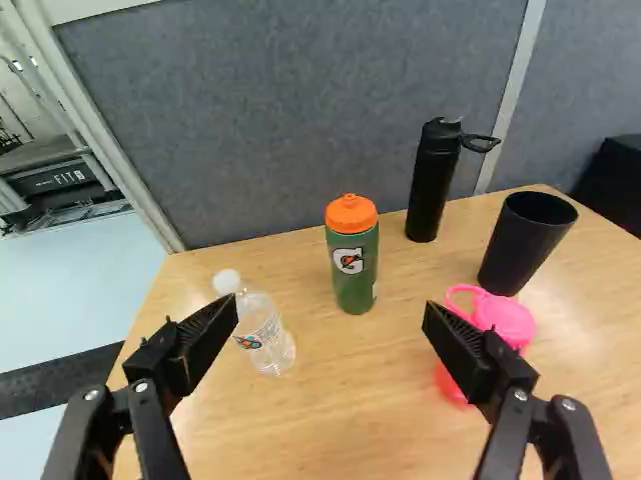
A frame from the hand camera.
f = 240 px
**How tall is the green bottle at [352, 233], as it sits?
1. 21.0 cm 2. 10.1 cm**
1. 21.0 cm

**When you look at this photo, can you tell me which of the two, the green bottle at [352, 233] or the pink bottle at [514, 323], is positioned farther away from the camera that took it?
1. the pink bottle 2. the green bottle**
2. the green bottle

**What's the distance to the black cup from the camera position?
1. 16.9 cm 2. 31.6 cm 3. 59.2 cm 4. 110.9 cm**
2. 31.6 cm

